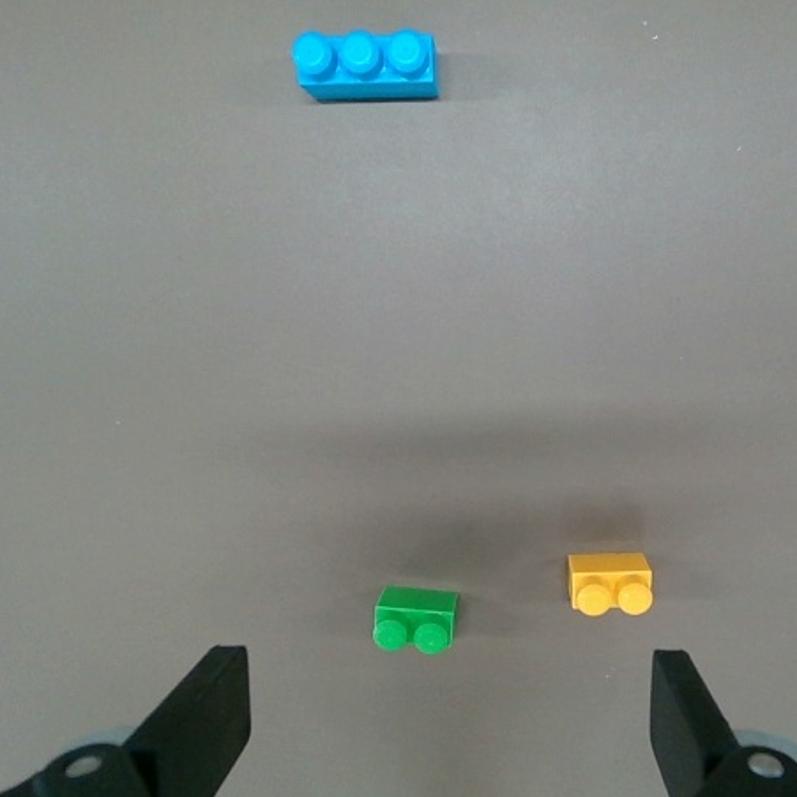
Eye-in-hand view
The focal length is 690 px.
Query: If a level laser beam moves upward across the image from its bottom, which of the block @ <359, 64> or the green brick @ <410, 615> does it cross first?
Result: the green brick
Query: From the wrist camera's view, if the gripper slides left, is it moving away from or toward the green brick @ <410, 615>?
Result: toward
